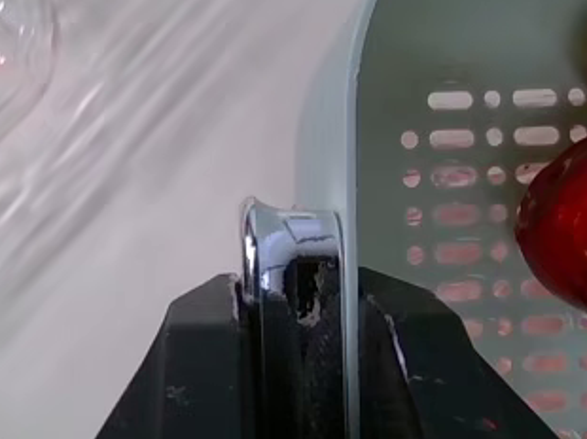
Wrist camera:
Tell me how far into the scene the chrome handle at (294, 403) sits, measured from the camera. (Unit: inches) Approximately 3.0 inches
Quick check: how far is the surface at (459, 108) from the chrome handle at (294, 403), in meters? Approximately 0.081 meters
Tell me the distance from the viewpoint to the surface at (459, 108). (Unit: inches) Approximately 5.6 inches
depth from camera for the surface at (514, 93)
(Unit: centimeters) Approximately 14.3 centimeters
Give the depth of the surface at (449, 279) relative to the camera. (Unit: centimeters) Approximately 14.2 centimeters
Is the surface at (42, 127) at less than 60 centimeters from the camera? Yes
